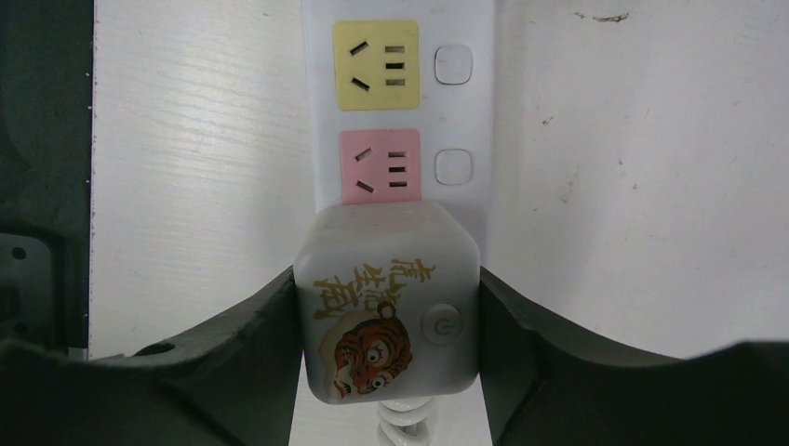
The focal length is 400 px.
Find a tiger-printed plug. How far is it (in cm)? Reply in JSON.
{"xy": [387, 260], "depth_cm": 11.5}
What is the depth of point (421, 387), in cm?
12.1
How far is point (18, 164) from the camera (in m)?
0.19
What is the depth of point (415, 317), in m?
0.12
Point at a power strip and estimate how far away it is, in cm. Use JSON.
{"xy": [398, 53], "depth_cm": 15.8}
